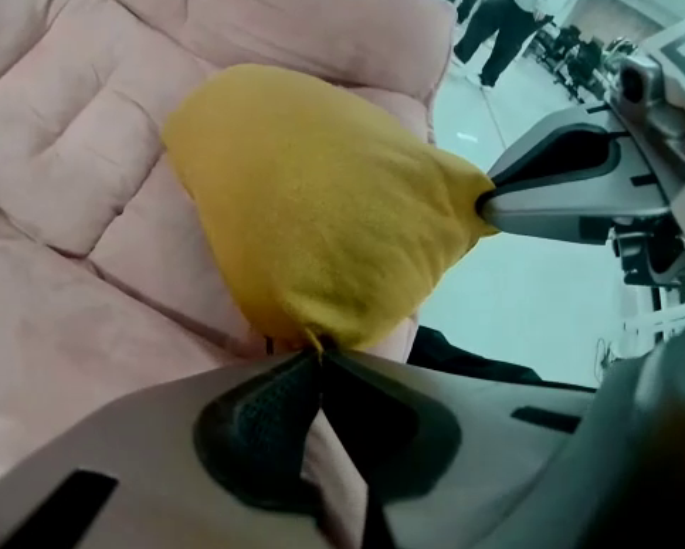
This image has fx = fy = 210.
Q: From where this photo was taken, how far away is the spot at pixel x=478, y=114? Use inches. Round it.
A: About 43in.
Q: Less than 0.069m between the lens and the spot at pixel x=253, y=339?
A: No.
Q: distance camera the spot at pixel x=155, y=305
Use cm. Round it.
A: About 15cm.
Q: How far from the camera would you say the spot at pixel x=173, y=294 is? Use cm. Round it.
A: About 16cm.
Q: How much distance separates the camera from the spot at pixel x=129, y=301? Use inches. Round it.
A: About 5in.
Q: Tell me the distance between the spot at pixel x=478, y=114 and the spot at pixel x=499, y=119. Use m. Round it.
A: About 0.19m.
